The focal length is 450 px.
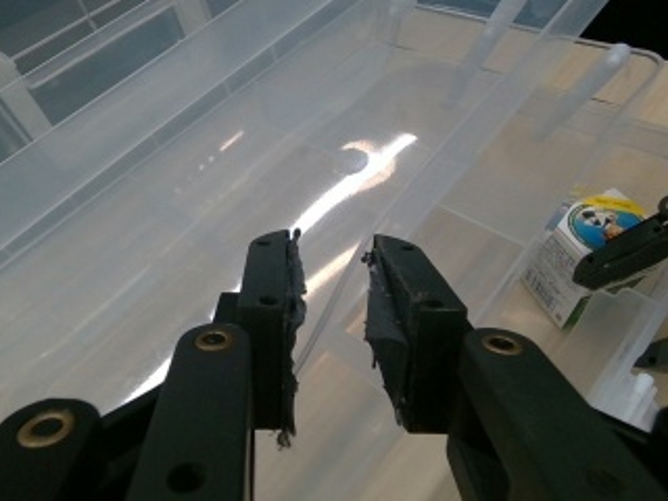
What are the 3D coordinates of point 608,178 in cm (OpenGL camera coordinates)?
(20.4, 5.4, -35.6)

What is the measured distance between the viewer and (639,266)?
0.699 ft

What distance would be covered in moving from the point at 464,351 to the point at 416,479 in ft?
0.676

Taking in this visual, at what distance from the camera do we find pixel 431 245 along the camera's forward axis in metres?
0.341

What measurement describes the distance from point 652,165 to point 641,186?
0.024 metres

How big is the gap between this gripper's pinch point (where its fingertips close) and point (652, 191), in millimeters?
333

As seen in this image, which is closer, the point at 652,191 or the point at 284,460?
the point at 284,460

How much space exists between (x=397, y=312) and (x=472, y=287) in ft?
0.790

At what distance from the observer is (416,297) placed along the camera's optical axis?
82 millimetres

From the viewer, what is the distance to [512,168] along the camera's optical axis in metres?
0.376

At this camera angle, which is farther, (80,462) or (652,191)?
(652,191)

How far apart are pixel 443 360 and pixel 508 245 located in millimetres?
275

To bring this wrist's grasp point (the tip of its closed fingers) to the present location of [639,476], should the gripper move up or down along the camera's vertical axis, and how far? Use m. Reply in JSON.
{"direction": "down", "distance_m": 0.017}

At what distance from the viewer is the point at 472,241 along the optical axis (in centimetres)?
34.1

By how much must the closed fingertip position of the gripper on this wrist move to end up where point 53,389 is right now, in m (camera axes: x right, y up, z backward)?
(-0.176, -0.080, -0.155)

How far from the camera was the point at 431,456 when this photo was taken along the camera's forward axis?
25.5cm

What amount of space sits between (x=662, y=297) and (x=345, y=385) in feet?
0.533

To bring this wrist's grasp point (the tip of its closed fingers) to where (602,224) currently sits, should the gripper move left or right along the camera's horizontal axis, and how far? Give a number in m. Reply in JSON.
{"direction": "right", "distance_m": 0.142}

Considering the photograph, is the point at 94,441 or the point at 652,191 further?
the point at 652,191

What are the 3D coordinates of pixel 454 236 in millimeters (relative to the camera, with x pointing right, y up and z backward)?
(88, 10, -344)

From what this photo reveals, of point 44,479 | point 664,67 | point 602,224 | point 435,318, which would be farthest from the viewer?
point 664,67

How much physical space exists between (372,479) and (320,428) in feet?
0.126

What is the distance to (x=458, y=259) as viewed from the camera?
33.1 centimetres

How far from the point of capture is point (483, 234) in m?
0.343

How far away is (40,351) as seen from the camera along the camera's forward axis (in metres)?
0.284

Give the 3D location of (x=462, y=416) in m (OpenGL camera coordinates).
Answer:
(0.021, -0.028, -0.078)

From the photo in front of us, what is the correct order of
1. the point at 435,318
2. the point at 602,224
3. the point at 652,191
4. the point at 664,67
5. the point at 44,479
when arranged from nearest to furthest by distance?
the point at 44,479
the point at 435,318
the point at 602,224
the point at 652,191
the point at 664,67
